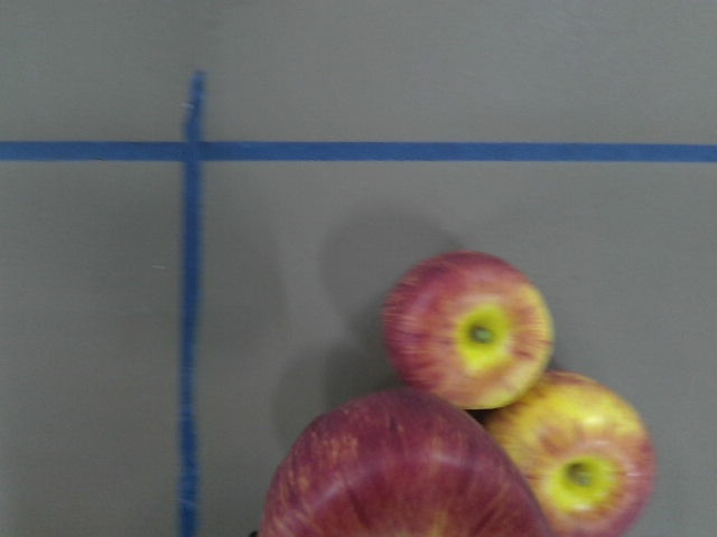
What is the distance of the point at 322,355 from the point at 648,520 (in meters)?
0.20

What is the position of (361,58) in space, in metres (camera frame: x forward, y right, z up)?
(0.265, 0.001, 0.108)

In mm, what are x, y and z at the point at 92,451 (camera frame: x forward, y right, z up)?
(260, -133, -90)

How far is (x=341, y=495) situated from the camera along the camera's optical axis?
0.426 ft

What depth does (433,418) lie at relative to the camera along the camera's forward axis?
0.14 metres

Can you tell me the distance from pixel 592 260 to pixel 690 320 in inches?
2.53

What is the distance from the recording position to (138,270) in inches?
10.20

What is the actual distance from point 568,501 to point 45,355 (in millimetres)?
251

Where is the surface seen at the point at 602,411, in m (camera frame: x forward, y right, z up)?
(0.219, 0.102, -0.059)

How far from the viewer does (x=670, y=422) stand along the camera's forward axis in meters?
0.28

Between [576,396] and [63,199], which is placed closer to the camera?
[576,396]

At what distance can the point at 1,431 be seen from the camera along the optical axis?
0.26 metres

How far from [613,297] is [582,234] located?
0.04 m

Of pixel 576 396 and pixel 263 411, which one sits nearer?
pixel 576 396

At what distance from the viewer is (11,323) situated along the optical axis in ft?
0.84

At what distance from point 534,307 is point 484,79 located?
0.13 m

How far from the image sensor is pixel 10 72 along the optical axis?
0.25 m

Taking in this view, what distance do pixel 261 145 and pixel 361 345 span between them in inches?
4.43

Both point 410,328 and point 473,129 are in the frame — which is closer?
point 410,328

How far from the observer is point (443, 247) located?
268 millimetres

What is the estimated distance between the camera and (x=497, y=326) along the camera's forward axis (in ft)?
0.70
